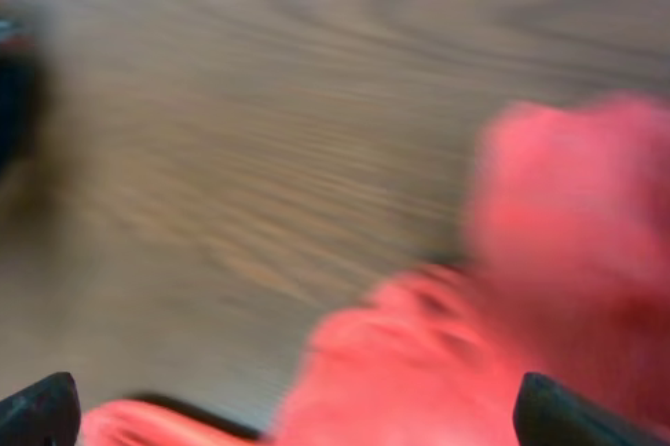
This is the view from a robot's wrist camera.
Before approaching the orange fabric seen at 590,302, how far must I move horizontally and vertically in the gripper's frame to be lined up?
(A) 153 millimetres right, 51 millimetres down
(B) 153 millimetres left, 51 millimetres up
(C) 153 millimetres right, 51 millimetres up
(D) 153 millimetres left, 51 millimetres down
(A) 153 millimetres right, 51 millimetres down
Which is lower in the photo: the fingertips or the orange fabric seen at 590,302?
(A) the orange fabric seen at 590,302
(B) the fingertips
(B) the fingertips
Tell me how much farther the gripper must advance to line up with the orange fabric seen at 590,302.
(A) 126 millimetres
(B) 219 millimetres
(A) 126 millimetres
